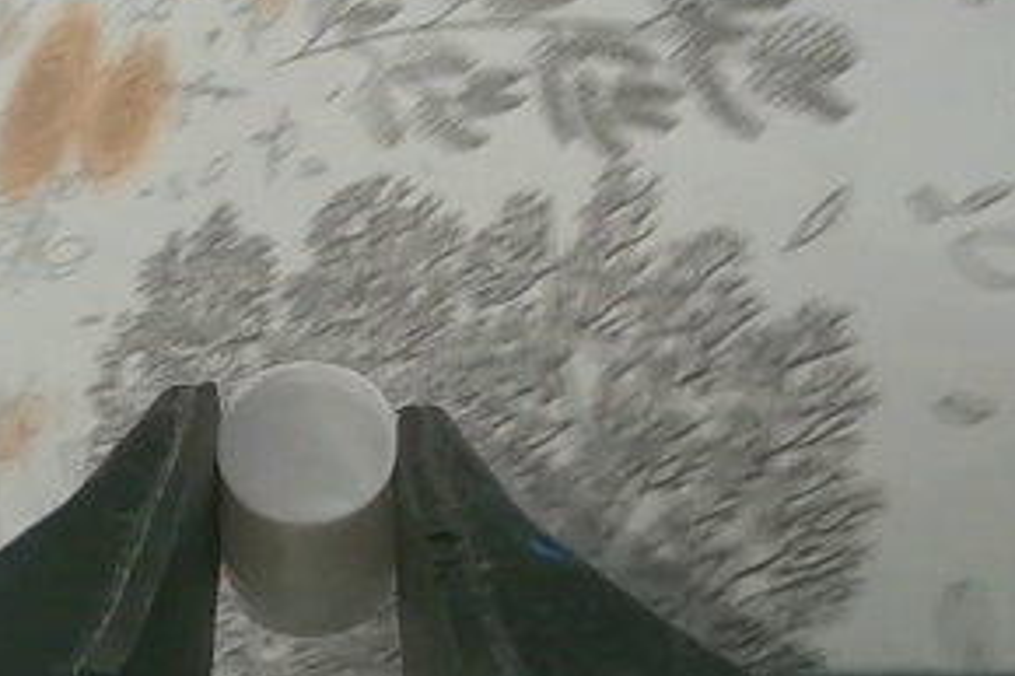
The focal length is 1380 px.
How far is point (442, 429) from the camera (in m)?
0.131
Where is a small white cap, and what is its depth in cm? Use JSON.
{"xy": [306, 432], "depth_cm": 13.6}
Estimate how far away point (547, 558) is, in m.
0.097
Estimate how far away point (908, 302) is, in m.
0.127
